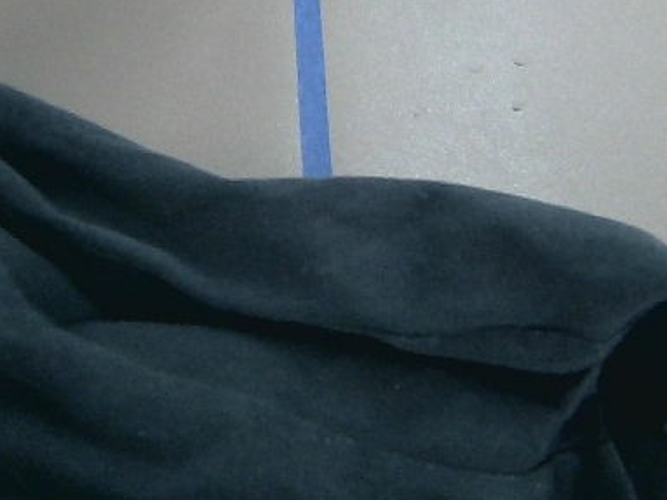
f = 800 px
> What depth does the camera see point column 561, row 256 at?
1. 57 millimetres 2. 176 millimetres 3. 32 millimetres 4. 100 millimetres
2. 176 millimetres
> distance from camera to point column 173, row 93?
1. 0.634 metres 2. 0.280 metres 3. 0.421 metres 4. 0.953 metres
2. 0.280 metres
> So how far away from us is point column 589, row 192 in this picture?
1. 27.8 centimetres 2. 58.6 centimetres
1. 27.8 centimetres
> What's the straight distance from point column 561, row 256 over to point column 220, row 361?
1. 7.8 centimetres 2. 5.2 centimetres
1. 7.8 centimetres
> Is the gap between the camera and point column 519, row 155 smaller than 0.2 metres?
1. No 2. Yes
1. No
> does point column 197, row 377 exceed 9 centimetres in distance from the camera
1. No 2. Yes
2. Yes
